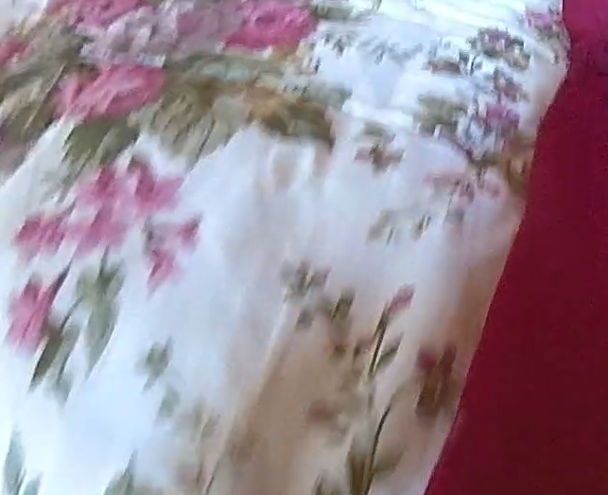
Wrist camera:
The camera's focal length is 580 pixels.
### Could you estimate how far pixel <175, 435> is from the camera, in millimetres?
119 mm

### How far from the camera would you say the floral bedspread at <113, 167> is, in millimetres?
179 mm

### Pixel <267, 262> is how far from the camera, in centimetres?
15.2 cm

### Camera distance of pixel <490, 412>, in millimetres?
124 mm

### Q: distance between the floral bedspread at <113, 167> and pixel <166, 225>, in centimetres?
3.6 cm

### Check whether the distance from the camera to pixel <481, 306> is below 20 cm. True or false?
true

